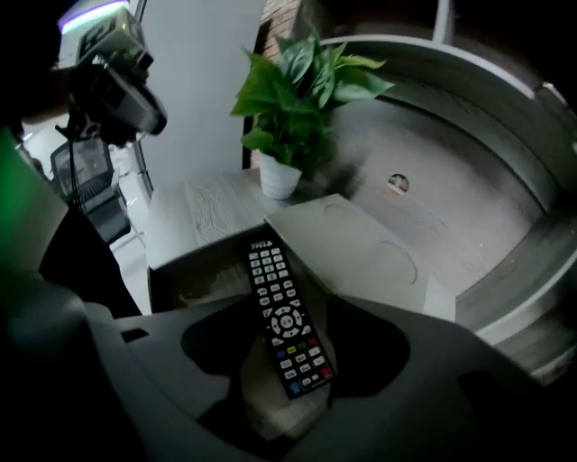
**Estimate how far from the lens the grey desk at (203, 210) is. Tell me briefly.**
The grey desk at (203, 210) appears at a camera distance of 249 mm.

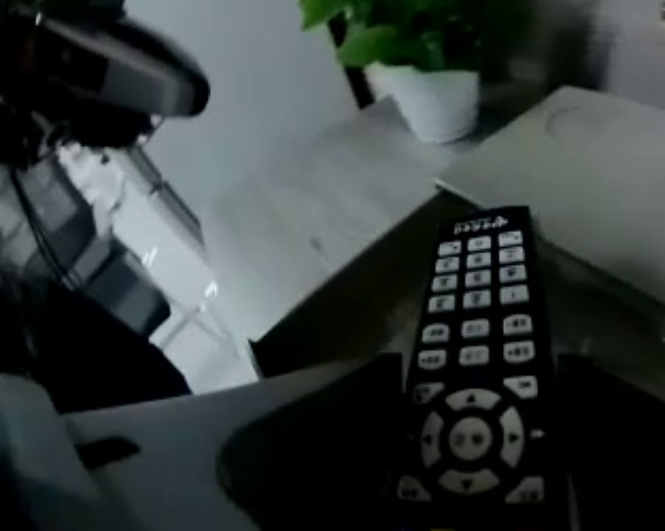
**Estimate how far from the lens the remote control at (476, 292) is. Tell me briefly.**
The remote control at (476, 292) appears at a camera distance of 107 mm.

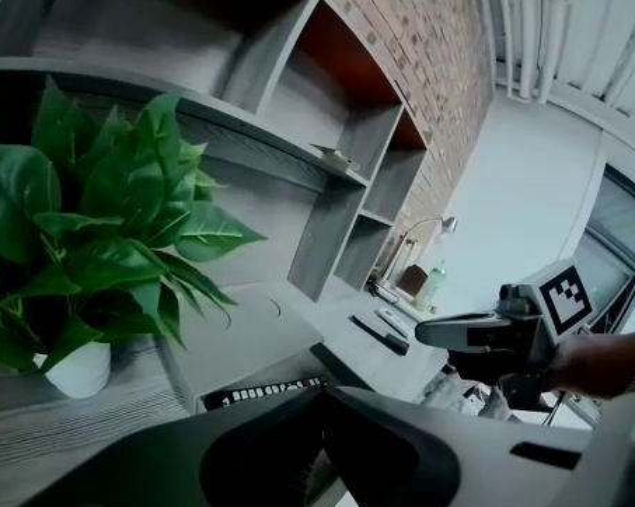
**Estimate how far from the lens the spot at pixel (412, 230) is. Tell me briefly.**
The spot at pixel (412, 230) appears at a camera distance of 1357 mm.

